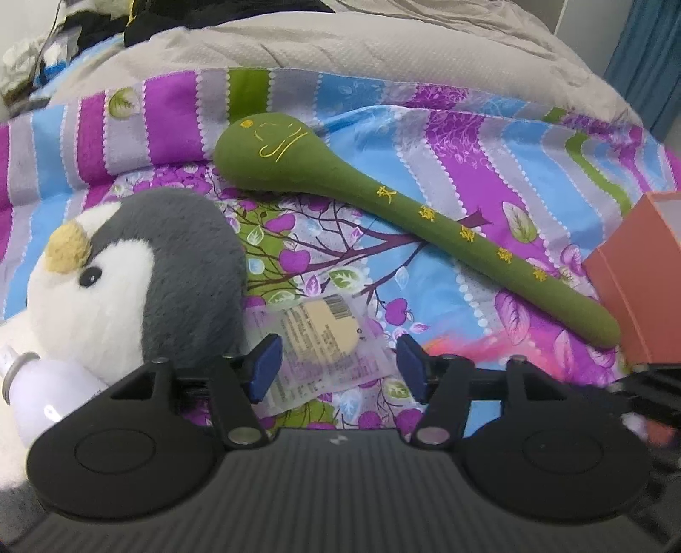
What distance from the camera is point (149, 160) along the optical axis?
30.3cm

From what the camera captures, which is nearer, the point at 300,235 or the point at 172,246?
the point at 172,246

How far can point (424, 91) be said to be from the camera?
0.347 metres

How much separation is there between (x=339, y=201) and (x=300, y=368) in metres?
0.157

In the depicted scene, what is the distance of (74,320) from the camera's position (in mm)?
119

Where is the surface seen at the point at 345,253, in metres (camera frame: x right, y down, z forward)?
(0.005, -0.011, 0.268)

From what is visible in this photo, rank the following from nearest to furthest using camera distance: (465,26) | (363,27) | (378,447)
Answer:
1. (378,447)
2. (363,27)
3. (465,26)

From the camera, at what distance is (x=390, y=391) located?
0.213 m

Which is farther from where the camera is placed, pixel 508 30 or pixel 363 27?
pixel 508 30

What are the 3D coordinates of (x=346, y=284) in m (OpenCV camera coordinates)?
(0.005, 0.014, 0.253)

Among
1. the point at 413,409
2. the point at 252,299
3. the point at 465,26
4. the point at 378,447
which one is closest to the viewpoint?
the point at 378,447

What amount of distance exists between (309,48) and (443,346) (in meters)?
0.368

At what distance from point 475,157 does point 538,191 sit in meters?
0.092

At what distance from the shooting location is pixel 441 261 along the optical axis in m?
0.276

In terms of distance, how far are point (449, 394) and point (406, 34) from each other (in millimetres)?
468

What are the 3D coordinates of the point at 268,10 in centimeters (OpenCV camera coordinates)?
(-14.3, -51.6, 47.6)

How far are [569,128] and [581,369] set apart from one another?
0.428 metres

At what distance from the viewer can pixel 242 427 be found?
0.061 m

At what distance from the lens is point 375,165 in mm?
320

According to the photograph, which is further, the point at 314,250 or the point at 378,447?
the point at 314,250

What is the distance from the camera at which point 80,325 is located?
119mm

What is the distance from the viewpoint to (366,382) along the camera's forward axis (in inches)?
8.37

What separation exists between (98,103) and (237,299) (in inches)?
13.05
